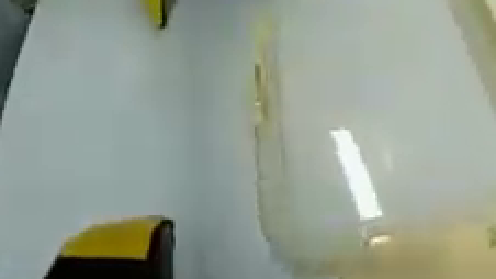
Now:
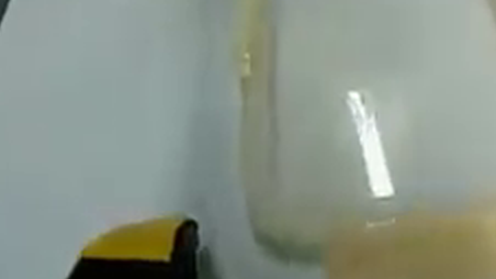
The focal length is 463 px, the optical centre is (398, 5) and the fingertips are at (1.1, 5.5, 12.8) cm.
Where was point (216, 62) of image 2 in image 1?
[221, 112]
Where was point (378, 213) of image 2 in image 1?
[379, 229]
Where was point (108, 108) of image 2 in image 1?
[123, 161]
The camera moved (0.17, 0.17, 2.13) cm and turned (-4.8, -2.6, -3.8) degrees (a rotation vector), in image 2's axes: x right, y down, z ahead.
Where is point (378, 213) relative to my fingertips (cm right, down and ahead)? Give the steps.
Match in image 1: (379, 229)
Lens distortion: too large to triangulate
Depth: about 13.5 cm
Right of the camera: about -0.6 cm
Down from the camera: about 6.6 cm
From the fingertips = (right, down, depth) - fingertips = (-0.6, 6.6, 13.5) - (1.1, 5.5, 12.8) = (-1.7, 1.1, 0.7) cm
Between the fingers? maybe
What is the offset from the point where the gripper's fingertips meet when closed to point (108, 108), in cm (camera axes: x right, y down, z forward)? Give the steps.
Match in image 1: (123, 161)
Lens distortion: noticeable, but triangulation still works here
Corrected for the turn = (123, 161) rotated by (4.8, 2.6, 3.8) degrees = (148, 99)
Shift in x = 148 - 108 = 40 px
Pixels from centre = 148 - 398 = -250 px
Depth = (focal length * move right - pixels from centre * move ahead) / shift = (463 * 0.17 - (-250) * 2.13) / 40 = (78.71 - (-532.5)) / 40 = 611.21 / 40 = 15.3 cm
Right of the camera: about -11.4 cm
Down from the camera: about 4.1 cm
From the fingertips = (right, down, depth) - fingertips = (-11.4, 4.1, 15.3) - (1.1, 5.5, 12.8) = (-12.5, -1.4, 2.5) cm
Between the fingers? no
